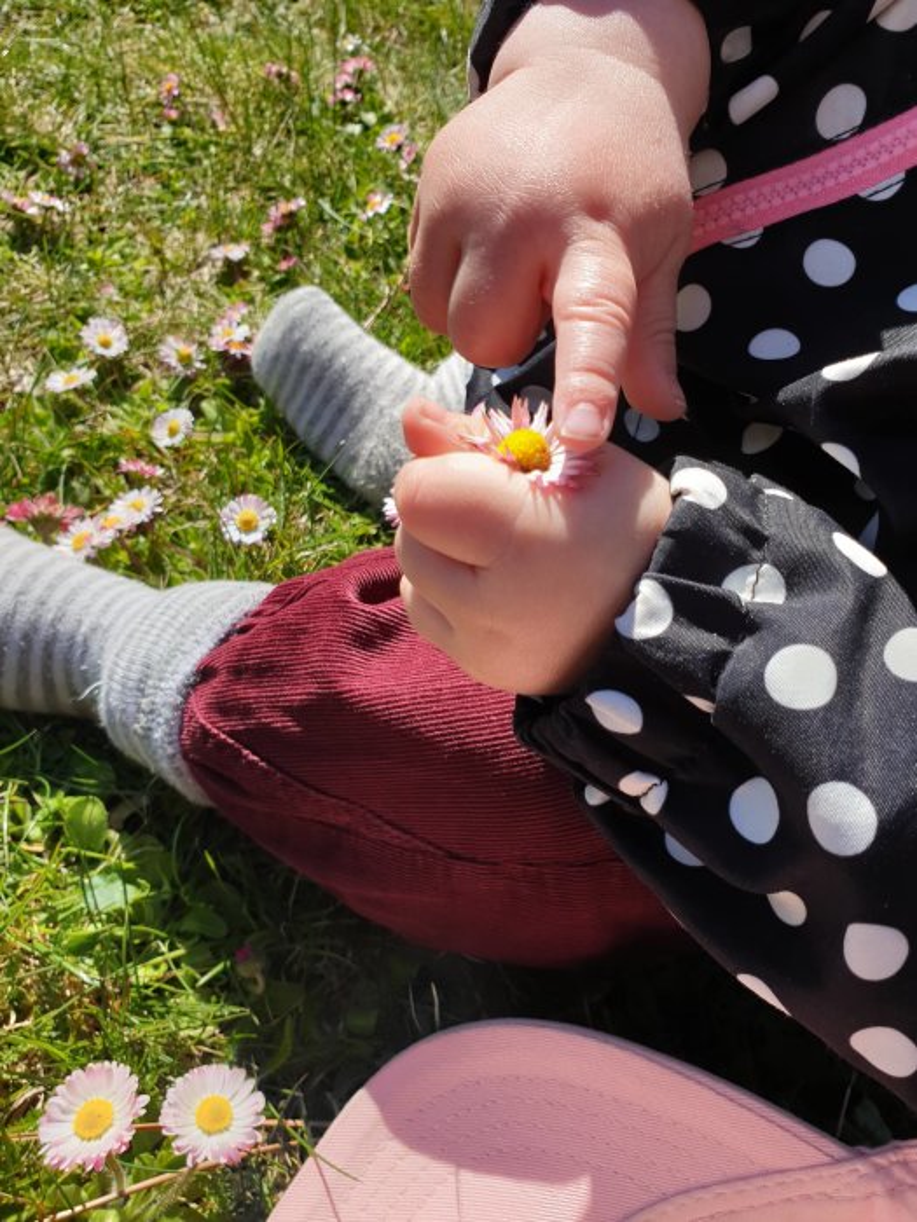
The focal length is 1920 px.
Question: Please estimate the real-world length of the pink-tipped daisy at (x=528, y=444), taking its longest visible dimension. [metres]
Answer: 0.028

Question: Next: the pink-tipped daisy at (x=528, y=444) or the maroon corduroy trousers at (x=402, y=779), which is closer to the camera?
Answer: pink-tipped daisy

